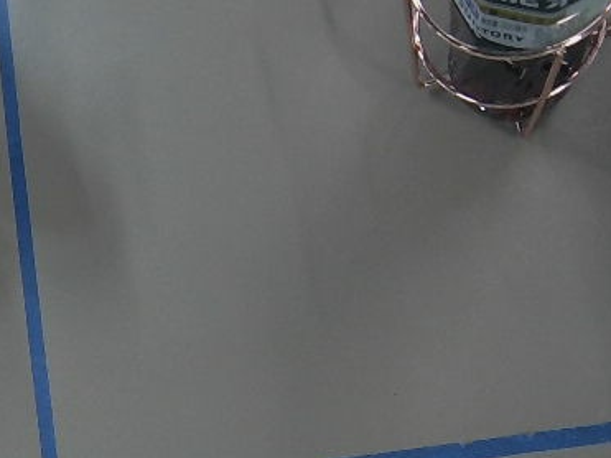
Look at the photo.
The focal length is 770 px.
front-most of the point at [521, 430], the point at [2, 160] = The point at [521, 430]
camera range to the point at [420, 327] = 16.0 inches
estimated depth of the point at [432, 384] = 15.8 inches
est. distance the point at [198, 453] to the point at [2, 160] = 8.7 inches
the point at [198, 453] observed depth = 16.5 inches
